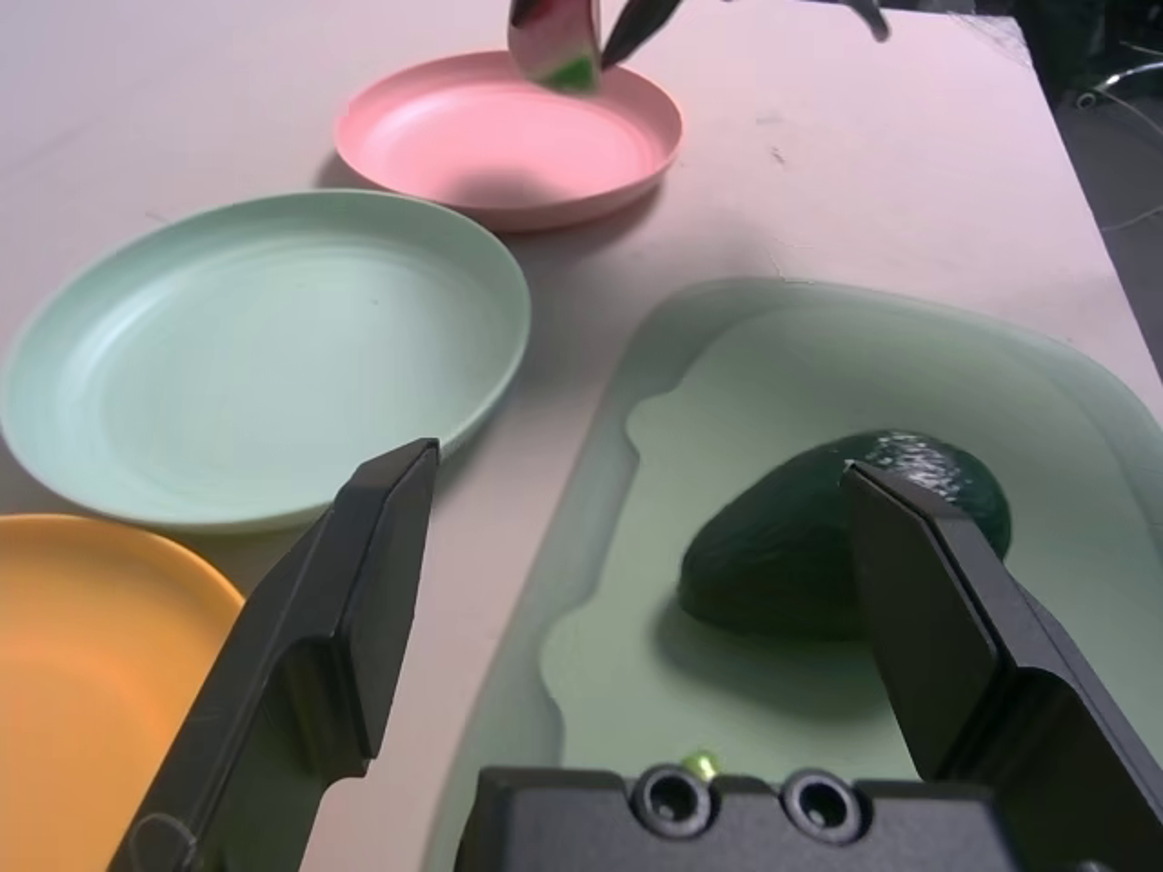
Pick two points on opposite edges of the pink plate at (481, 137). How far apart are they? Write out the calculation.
Real size ≈ 19.4 cm
Endpoints: (341, 117), (667, 165)
Size in pixels = sqrt((667 - 341)^2 + (165 - 117)^2) = 330 px
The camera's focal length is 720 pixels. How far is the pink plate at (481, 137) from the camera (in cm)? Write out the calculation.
Depth = focal length * real size / size in pixels = 720 * 19.4 / 330 = 42.3 cm
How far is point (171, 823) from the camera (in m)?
0.060
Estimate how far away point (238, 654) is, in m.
0.076
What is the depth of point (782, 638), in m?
0.226
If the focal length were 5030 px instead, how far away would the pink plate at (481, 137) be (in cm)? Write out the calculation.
Depth = focal length * real size / size in pixels = 5030 * 19.4 / 330 = 295.7 cm
